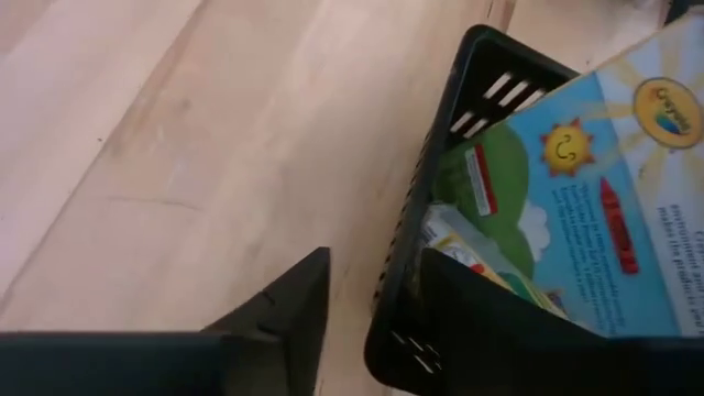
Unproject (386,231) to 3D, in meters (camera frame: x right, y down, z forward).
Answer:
(0.016, 0.013, 0.149)

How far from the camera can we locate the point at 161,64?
0.143 meters

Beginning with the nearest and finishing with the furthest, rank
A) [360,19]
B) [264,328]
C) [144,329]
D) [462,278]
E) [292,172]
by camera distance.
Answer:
[264,328], [462,278], [144,329], [292,172], [360,19]

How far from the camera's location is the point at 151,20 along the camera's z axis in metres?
0.146

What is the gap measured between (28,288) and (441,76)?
184mm

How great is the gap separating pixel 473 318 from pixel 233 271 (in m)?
0.091

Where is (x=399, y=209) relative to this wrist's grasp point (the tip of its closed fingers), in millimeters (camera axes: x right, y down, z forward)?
(12, -15, 44)

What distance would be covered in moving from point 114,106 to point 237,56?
2.02 inches

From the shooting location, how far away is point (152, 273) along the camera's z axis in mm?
126

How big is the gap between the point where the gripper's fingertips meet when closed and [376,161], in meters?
0.058

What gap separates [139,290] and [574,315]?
132 mm

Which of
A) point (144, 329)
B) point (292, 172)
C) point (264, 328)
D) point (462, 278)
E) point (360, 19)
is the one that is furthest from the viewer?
point (360, 19)

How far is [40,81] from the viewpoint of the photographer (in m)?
0.132

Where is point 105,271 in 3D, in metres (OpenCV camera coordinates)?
(-0.084, 0.024, 0.123)

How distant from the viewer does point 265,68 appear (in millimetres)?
152

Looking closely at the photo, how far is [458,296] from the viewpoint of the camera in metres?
0.078

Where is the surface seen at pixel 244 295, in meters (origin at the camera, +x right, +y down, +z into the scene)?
(-0.038, 0.035, 0.132)

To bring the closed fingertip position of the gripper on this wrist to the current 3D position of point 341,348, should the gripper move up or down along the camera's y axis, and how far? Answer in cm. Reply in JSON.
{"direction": "down", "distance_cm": 3.7}

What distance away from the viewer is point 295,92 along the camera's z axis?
0.503 feet

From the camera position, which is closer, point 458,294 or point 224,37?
point 458,294

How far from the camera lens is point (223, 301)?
0.130 metres

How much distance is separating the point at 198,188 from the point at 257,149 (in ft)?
0.090

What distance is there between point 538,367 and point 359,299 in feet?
0.305

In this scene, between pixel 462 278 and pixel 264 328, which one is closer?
pixel 264 328

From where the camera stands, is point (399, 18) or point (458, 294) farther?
point (399, 18)

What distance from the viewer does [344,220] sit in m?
0.146

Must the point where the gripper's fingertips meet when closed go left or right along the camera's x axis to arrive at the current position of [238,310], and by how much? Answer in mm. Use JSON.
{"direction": "left", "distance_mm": 31}
